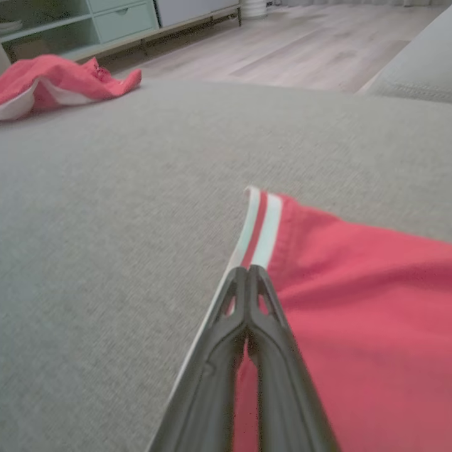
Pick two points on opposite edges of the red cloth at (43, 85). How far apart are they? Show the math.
Real size ≈ 6.0 cm
Opposite edges: (38, 57), (49, 109)
Size in the image = √((49 − 38)² + (109 − 57)²) = 53 px
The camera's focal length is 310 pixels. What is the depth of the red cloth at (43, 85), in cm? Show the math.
Depth = focal length × real size / size in the image = 310 × 6.0 / 53 = 35.1 cm
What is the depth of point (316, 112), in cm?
27.4
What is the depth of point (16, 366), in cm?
14.1
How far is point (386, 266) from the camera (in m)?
0.115
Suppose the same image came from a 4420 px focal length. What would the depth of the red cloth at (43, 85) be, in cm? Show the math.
Depth = focal length × real size / size in the image = 4420 × 6.0 / 53 = 500.4 cm
